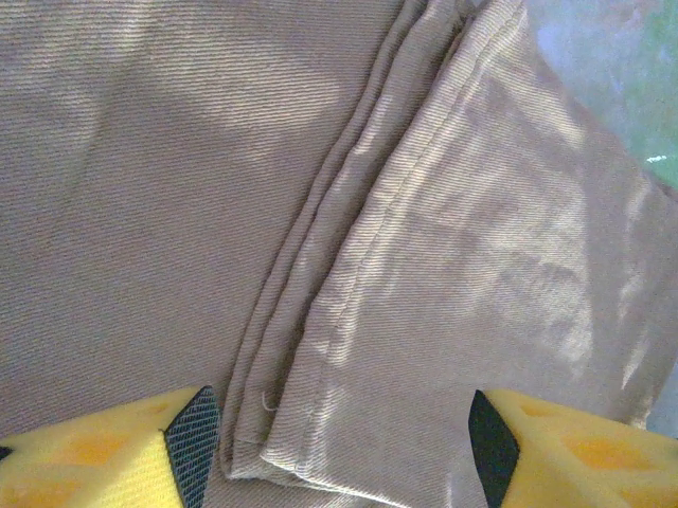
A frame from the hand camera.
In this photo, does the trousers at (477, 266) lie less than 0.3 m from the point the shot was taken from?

Yep

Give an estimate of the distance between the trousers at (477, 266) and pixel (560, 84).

~11.4 cm

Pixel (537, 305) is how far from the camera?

~24.3 cm

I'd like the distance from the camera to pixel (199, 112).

~14.2 cm

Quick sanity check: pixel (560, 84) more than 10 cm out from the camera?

Yep

